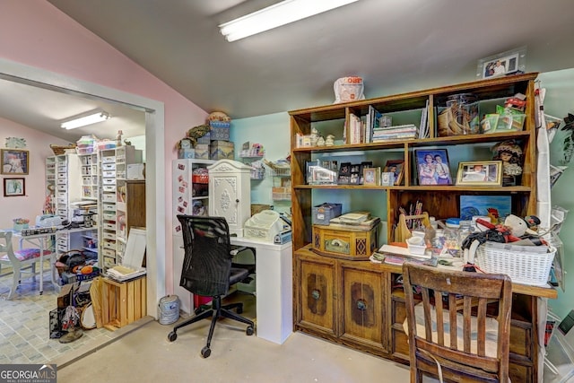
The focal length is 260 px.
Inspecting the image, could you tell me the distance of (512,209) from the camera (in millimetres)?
1916

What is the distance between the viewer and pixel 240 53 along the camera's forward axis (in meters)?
2.10

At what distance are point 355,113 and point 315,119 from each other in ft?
1.53

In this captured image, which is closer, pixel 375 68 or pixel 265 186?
pixel 375 68

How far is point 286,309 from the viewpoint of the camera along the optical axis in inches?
89.1

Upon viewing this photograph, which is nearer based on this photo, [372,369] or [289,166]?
[372,369]

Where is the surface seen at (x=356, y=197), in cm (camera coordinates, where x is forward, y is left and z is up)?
(248, -66, -6)

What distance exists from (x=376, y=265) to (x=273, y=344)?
1078 mm

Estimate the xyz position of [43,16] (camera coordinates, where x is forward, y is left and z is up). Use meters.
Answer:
(1.83, 1.70, 1.22)

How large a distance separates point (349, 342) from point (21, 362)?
8.34ft

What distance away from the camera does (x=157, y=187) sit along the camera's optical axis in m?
2.57

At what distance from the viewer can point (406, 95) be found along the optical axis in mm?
1872

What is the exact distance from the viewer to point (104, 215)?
394 centimetres

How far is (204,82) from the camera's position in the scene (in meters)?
2.54

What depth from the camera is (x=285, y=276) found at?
7.39ft

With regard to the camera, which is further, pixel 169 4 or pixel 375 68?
pixel 375 68

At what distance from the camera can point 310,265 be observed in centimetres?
225

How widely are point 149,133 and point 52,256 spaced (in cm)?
255

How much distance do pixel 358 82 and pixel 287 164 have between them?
1.04 m

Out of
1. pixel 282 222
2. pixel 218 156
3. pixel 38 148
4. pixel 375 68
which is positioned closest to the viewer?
pixel 375 68

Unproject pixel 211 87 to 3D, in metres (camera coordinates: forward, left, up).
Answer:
(2.61, 0.75, 1.03)

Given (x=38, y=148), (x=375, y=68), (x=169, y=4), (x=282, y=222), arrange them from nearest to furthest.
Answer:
(x=169, y=4) → (x=375, y=68) → (x=282, y=222) → (x=38, y=148)

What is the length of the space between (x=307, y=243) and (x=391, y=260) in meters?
0.90
